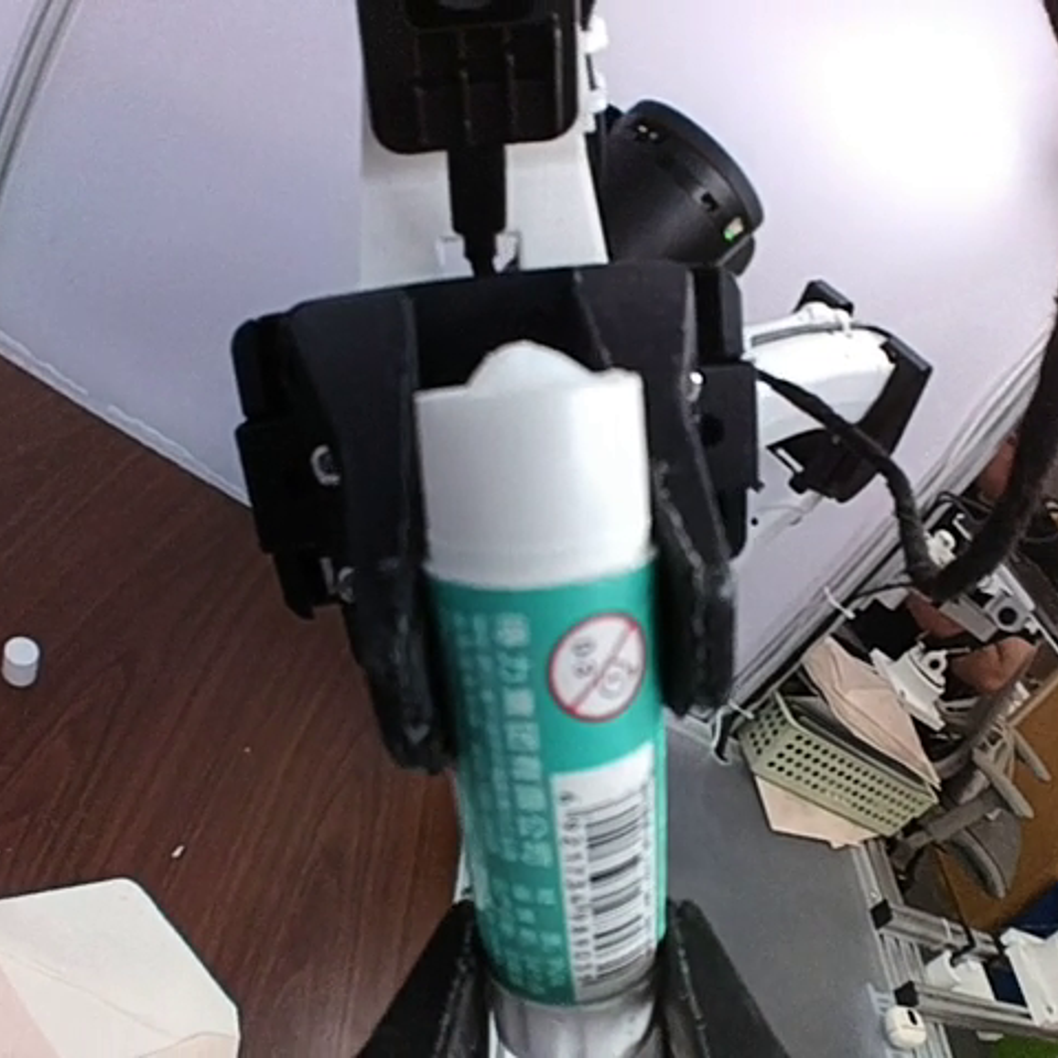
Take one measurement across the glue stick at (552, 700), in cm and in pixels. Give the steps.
Real size ≈ 2.0 cm
Endpoints: (452, 707), (659, 693)
Apparent size = sqrt((659 - 452)^2 + (707 - 693)^2) = 207 px
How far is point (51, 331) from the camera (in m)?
0.639
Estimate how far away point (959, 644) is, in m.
1.240
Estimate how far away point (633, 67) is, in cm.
53.4
